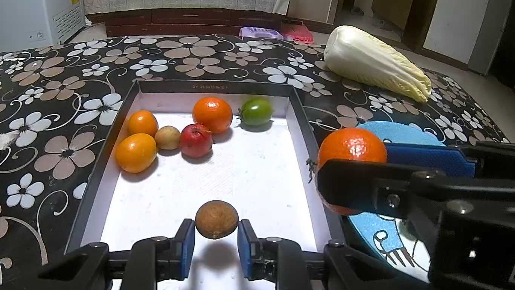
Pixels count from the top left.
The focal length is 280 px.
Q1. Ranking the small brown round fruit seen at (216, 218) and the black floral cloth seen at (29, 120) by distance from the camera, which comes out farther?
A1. That's the black floral cloth.

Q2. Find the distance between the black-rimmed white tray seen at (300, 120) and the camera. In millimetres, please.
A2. It's about 262 millimetres away.

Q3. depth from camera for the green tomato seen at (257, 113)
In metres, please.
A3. Around 0.286 metres.

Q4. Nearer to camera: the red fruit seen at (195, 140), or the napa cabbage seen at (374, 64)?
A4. The red fruit is nearer the lens.

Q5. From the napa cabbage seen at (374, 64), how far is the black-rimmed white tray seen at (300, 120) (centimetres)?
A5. It comes to 22.1 centimetres.

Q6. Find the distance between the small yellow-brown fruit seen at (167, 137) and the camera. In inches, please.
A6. That's 10.1 inches.

